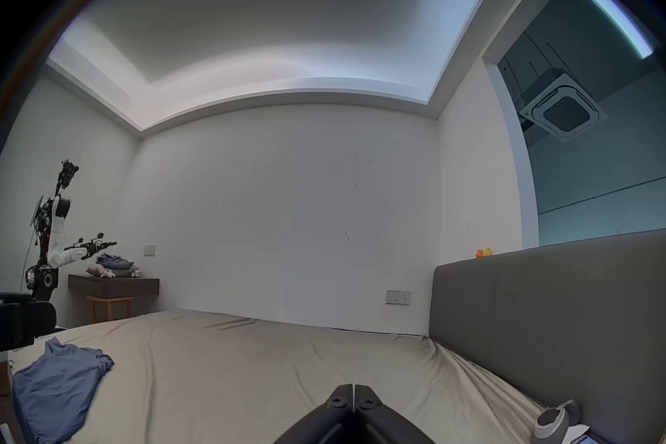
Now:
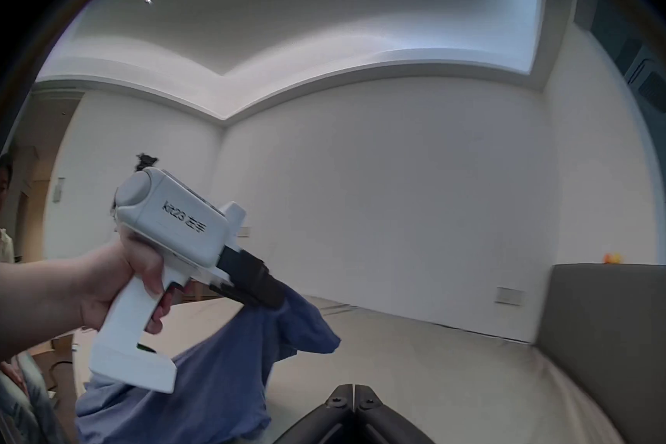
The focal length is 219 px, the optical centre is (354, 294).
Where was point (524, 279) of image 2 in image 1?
[412, 281]
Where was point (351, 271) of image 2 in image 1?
[252, 286]
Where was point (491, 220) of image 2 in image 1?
[379, 232]
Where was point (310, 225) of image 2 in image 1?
[213, 242]
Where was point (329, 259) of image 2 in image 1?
[231, 275]
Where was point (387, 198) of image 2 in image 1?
[286, 215]
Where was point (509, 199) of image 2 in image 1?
[396, 213]
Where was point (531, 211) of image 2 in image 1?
[417, 223]
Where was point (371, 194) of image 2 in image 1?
[271, 212]
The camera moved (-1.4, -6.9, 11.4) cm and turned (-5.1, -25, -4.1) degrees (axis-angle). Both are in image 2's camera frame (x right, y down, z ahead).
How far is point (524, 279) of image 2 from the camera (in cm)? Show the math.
Match in image 1: (412, 281)
Lens distortion: too large to triangulate
Estimated depth: about 109.7 cm
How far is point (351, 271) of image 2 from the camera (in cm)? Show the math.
Match in image 1: (252, 286)
Lens distortion: small
Without the rotation = (252, 286) rotated by (5.1, 25, 4.1) degrees = (355, 264)
Shift in y = 264 - 271 = -7 px, too small to triangulate
Estimated depth: about 145.5 cm
